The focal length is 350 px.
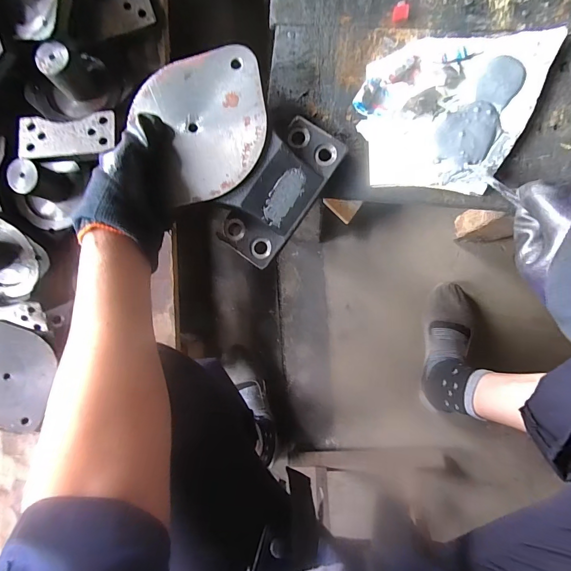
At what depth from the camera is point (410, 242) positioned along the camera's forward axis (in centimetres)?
64.9

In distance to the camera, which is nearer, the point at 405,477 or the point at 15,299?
the point at 15,299

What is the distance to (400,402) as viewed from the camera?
656 mm

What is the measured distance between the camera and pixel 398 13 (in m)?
0.349

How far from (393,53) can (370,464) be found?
65.0cm

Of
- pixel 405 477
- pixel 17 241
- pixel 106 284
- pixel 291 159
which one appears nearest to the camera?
pixel 106 284

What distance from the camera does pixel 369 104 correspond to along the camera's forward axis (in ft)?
1.090

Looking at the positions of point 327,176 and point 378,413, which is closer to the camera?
point 327,176

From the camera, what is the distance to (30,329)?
21.87 inches

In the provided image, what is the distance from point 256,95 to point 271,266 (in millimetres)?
393

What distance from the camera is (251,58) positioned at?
12.64 inches

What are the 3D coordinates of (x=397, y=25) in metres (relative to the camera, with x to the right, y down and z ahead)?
(0.112, -0.259, 0.350)

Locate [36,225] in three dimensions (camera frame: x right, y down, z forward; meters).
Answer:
(-0.392, -0.094, 0.551)

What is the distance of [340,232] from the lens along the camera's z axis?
2.209 ft

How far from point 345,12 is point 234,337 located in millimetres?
534

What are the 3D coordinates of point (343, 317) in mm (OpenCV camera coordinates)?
(113, 63, 681)

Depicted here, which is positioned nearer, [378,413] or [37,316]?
[37,316]

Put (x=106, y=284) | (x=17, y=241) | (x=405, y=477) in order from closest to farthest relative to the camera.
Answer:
(x=106, y=284)
(x=17, y=241)
(x=405, y=477)

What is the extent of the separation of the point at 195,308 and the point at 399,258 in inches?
15.87

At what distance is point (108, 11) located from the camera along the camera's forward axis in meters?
0.524

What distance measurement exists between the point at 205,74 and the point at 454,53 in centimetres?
23.3

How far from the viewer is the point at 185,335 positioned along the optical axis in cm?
64.2

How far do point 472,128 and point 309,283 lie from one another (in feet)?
1.338
